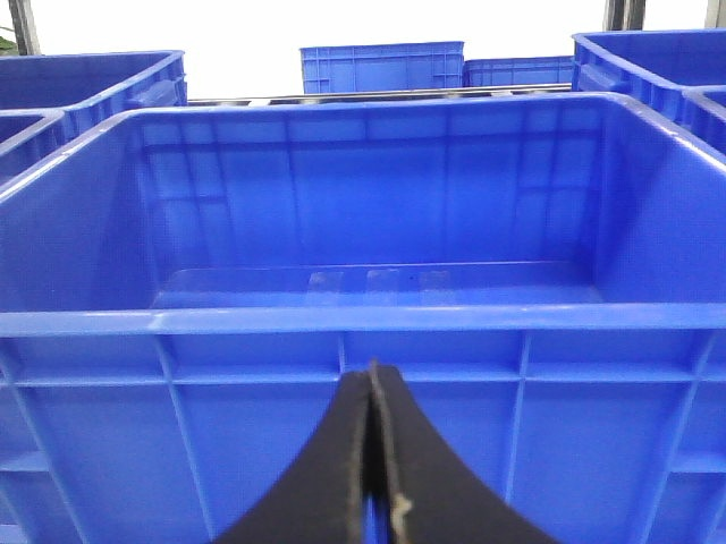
Prompt: I'd like the distance from the camera to the point at (203, 112).
A: 48.6 cm
B: 32.4 cm
Response: A

Prompt: The point at (401, 261) is how far from the camera?
A: 101.4 cm
B: 54.6 cm
C: 188.1 cm
Response: B

Prompt: Which one is closer to the lens, the point at (300, 379) or the point at (540, 211), in this image?
A: the point at (300, 379)
B: the point at (540, 211)
Response: A

Prompt: How far does the point at (357, 240) lie from the point of view of this shot?
A: 53.7 cm
B: 34.9 cm
Response: A

Prompt: Of the point at (584, 260) and the point at (337, 359), which lies nearer to the camera?
A: the point at (337, 359)
B: the point at (584, 260)
Response: A

